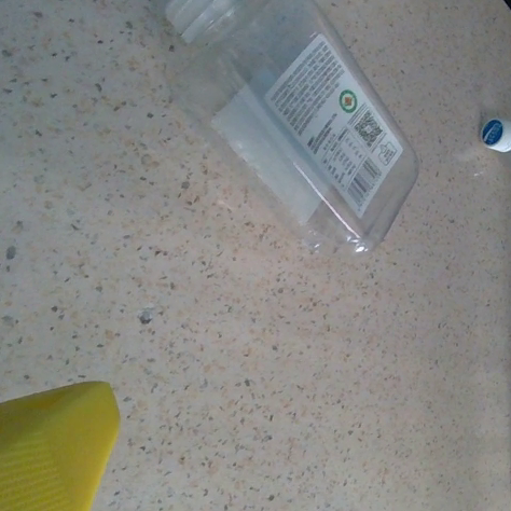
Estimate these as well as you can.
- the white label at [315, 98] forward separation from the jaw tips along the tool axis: 16.6 centimetres
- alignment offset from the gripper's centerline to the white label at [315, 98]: left 0.5 centimetres, then up 4.4 centimetres
